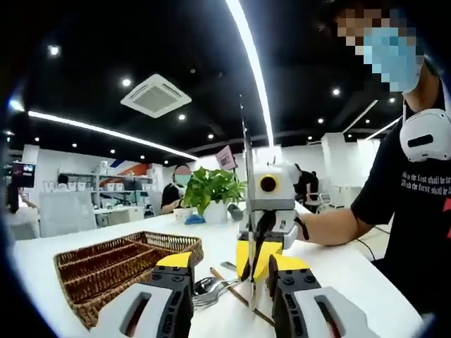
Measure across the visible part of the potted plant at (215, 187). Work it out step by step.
Real size ≈ 25.3 cm
Edges: (198, 212), (227, 171)
Apparent size = sqrt((227 - 198)^2 + (212 - 171)^2) = 50 px
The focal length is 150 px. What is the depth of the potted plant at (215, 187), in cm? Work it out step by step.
Depth = focal length * real size / apparent size = 150 * 25.3 / 50 = 75.9 cm
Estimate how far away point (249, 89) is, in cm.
237.0
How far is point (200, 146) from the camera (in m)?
5.09
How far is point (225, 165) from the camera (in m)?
2.27
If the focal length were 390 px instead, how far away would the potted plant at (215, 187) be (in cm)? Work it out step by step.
Depth = focal length * real size / apparent size = 390 * 25.3 / 50 = 197.3 cm
